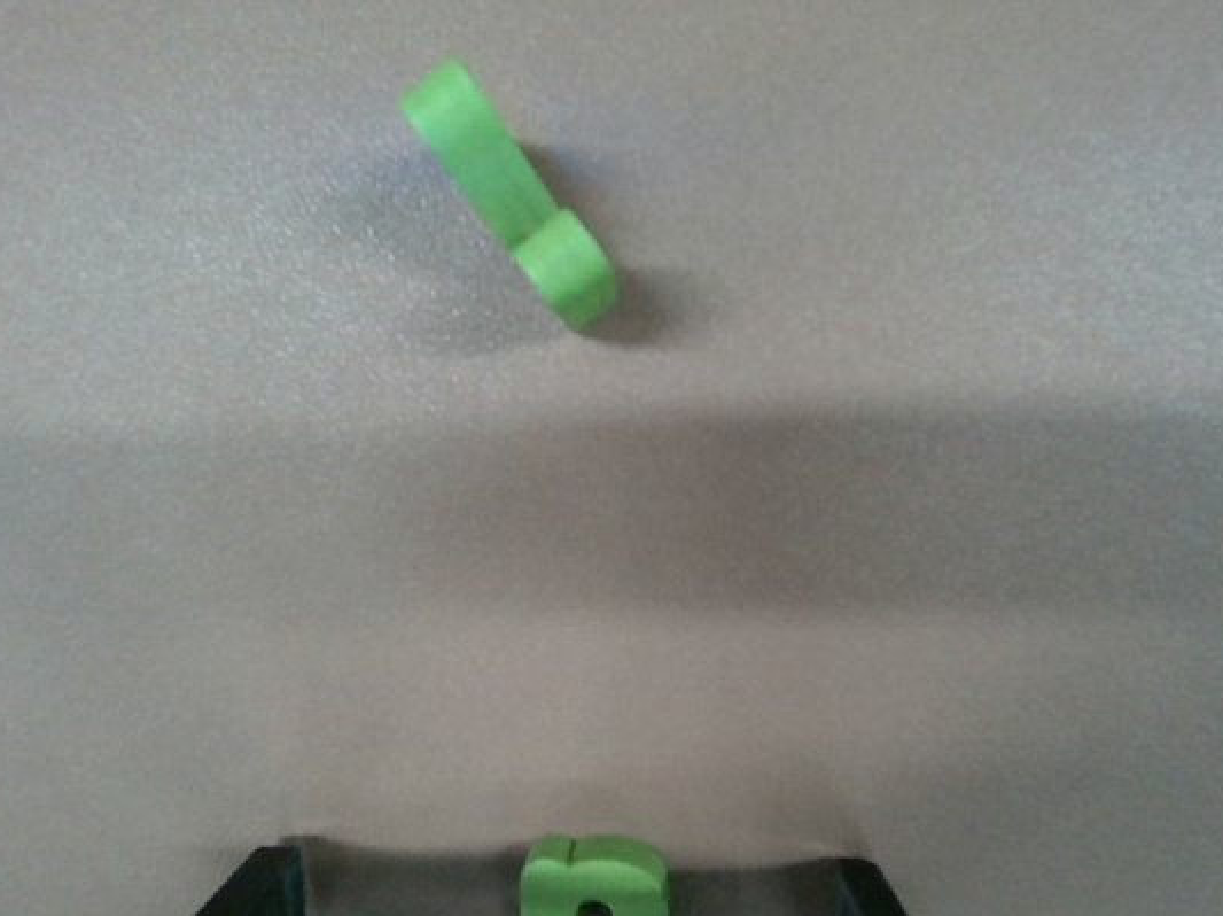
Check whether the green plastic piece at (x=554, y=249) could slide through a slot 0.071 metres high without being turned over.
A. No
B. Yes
B.
